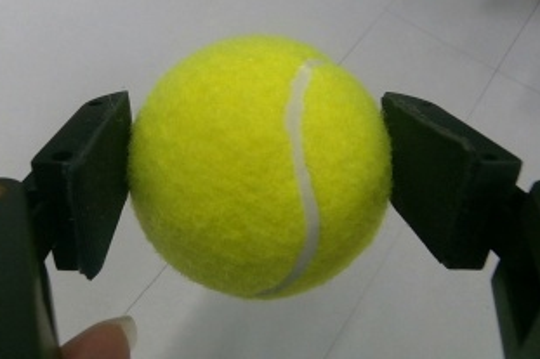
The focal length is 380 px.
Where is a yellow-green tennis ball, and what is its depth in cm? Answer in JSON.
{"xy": [259, 172], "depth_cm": 8.2}
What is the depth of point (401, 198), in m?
0.099
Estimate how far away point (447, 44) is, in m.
0.285
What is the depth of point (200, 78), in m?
0.090
